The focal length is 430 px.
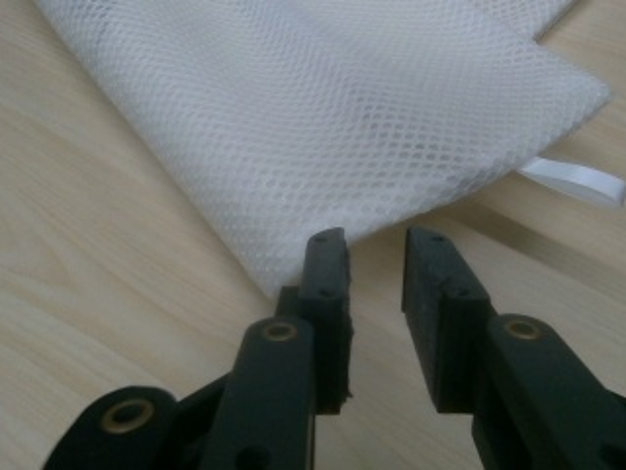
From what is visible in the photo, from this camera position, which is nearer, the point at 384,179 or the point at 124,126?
the point at 384,179

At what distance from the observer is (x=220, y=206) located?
16.1cm

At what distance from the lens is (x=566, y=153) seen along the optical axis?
0.18 meters

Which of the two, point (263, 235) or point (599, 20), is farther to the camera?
point (599, 20)

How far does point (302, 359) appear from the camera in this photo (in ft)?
0.21

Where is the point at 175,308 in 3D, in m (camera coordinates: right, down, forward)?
(-0.057, 0.030, 0.179)

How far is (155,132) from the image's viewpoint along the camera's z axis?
0.18 metres

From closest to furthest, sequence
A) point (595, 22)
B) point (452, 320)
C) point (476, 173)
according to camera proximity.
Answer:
point (452, 320) → point (476, 173) → point (595, 22)

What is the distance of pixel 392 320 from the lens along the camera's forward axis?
168mm

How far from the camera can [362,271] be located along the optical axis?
0.18m

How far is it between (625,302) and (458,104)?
102 mm

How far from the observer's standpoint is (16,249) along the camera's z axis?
0.642 feet

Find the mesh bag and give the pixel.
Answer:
(333, 96)

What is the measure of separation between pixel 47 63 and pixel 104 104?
1.79 inches

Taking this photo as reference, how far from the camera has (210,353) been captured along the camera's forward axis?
17.0 centimetres

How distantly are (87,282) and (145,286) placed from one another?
0.087 feet

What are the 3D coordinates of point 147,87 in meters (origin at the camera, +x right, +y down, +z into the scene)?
(-0.071, -0.063, 0.186)

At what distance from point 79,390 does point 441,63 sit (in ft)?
0.67
